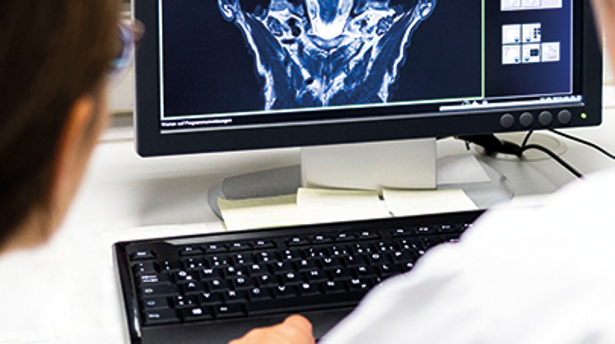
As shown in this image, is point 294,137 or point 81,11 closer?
point 81,11

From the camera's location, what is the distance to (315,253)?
133cm

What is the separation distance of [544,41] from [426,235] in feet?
0.96

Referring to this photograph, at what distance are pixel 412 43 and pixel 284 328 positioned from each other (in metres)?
0.45

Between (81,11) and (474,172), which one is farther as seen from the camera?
(474,172)

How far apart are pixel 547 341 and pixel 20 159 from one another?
0.30 m

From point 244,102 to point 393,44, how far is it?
0.18m

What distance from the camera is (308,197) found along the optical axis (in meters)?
1.54

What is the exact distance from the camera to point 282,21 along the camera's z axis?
1.44 metres

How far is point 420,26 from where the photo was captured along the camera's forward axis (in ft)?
4.84

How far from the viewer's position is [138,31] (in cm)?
120

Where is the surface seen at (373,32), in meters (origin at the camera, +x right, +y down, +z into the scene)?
(0.07, -0.16, 1.47)

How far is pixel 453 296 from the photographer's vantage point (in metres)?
0.74

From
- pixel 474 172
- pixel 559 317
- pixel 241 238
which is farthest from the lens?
pixel 474 172

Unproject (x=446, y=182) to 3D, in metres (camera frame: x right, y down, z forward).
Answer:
(0.17, 0.01, 1.61)

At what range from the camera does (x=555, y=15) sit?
150 centimetres

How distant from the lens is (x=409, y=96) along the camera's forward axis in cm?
150

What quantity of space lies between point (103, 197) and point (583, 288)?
98cm

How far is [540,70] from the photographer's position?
1.52 metres

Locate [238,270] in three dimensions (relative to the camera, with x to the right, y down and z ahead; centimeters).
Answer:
(-7, 10, 130)

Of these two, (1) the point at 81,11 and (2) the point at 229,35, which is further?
(2) the point at 229,35

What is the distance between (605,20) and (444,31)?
2.01 feet

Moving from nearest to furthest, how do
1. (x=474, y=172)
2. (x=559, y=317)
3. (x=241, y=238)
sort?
(x=559, y=317)
(x=241, y=238)
(x=474, y=172)
